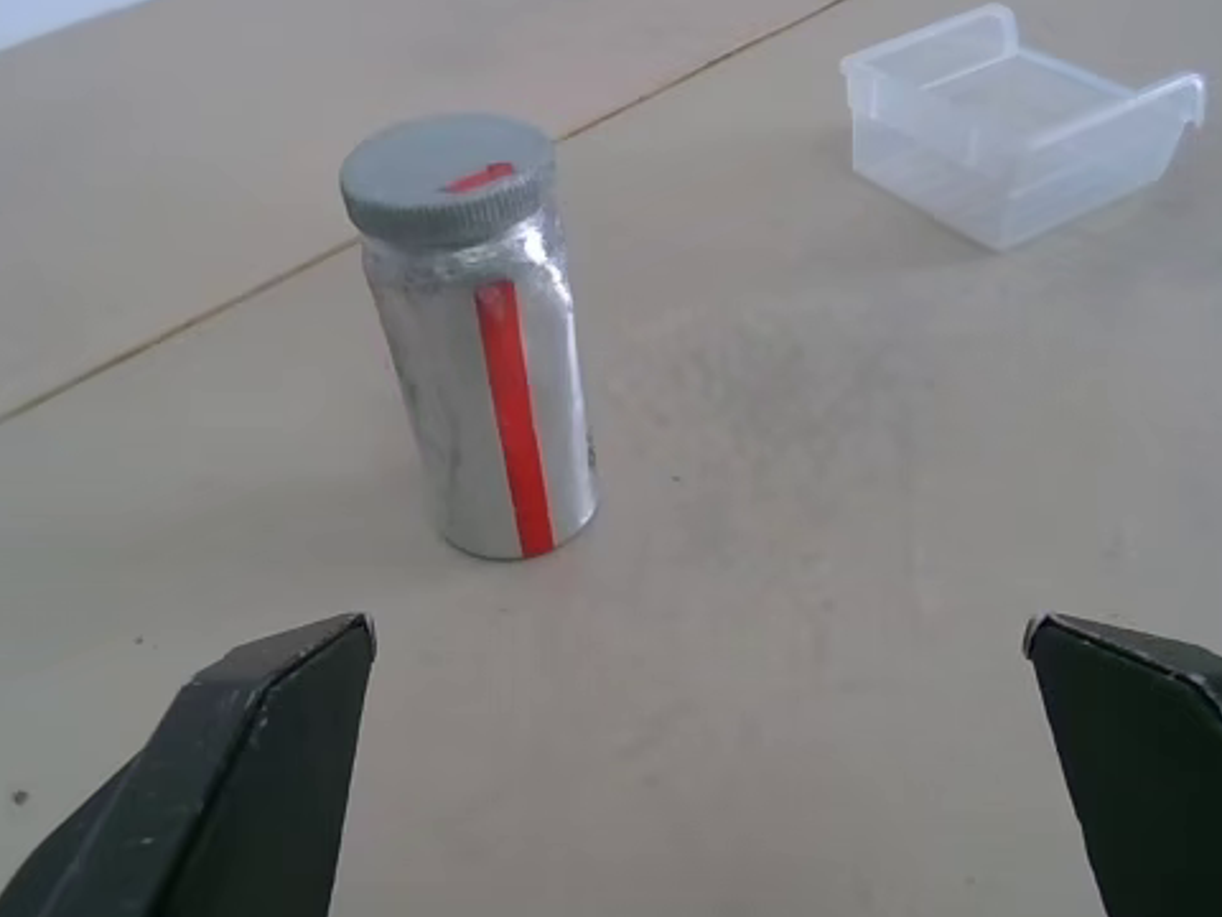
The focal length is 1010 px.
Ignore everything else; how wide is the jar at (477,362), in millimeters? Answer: Roughly 43mm.
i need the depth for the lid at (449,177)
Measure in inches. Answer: Depth: 8.4in.
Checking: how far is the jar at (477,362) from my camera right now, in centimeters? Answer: Close to 22.9cm.
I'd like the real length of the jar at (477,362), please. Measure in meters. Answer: 0.106m end to end.
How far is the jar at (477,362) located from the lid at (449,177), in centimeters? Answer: ~4.0cm
